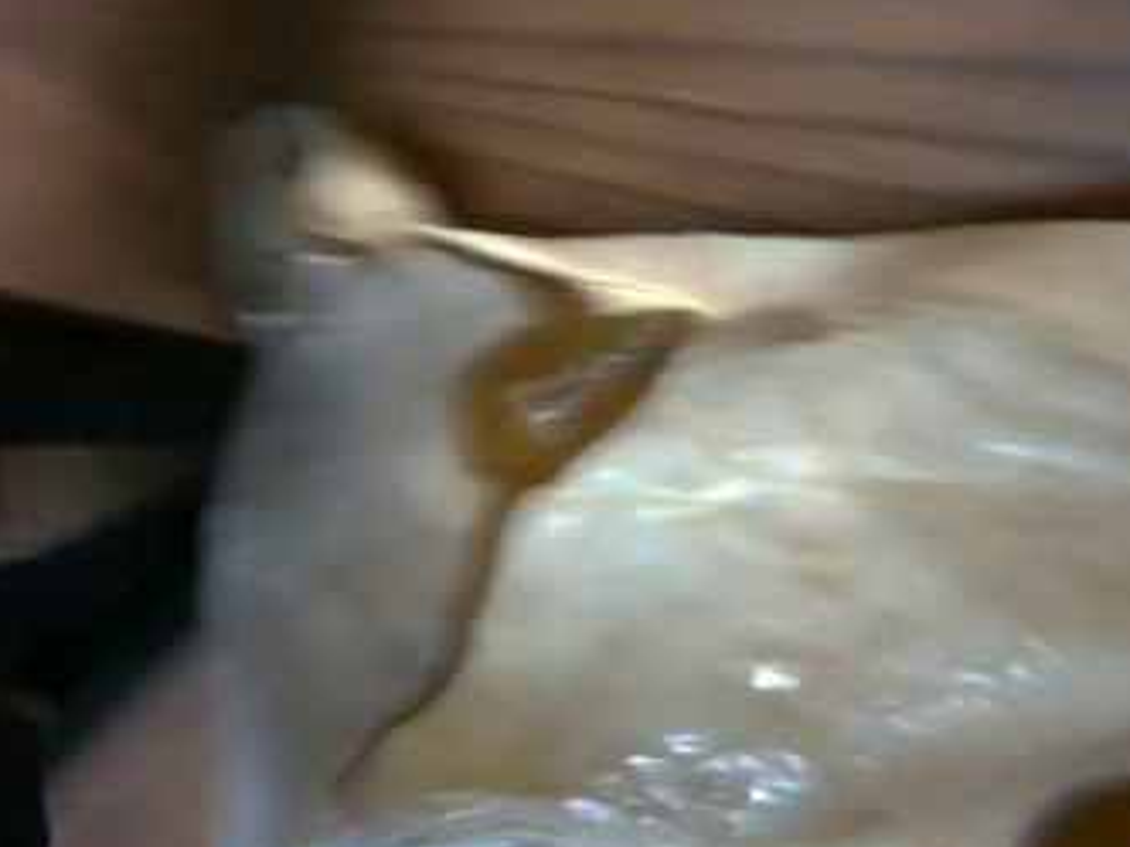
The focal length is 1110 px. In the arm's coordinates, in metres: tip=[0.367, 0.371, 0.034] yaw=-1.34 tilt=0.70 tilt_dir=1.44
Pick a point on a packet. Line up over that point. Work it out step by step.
Packet: at (913, 532)
Where the gripper would land: (797, 642)
Offset right in the picture ~ 0.011 m
Offset up in the picture ~ 0.015 m
Picture right, in the arm's axes = (cos(yaw), sin(yaw)) = (cos(-1.34), sin(-1.34)) = (0.229, -0.973)
Picture up, in the arm's axes = (-sin(yaw), cos(yaw)) = (0.973, 0.229)
Move = offset right * picture right + offset up * picture up = 0.011 * (0.229, -0.973) + 0.015 * (0.973, 0.229) = (0.017, -0.007) m
New position = tip + move = (0.367, 0.371) + (0.017, -0.007) = (0.384, 0.364) m
Distance to move = sqrt(0.017**2 + (-0.007)**2) = 0.018 m
Lined up already (within 0.02 m)? 0.018 < 0.02, so yes
